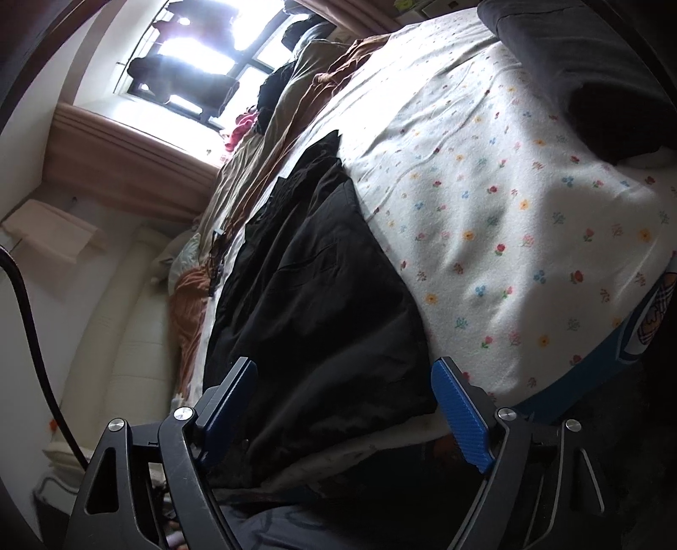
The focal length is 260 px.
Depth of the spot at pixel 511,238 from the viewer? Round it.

5 inches

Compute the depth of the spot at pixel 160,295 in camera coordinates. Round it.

53 inches

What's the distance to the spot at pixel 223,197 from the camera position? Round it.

51 inches

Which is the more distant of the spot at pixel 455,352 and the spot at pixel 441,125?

the spot at pixel 441,125

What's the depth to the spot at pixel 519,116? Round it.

5 inches

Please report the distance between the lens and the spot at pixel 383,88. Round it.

14 inches

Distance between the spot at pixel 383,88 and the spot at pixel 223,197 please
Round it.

48 inches

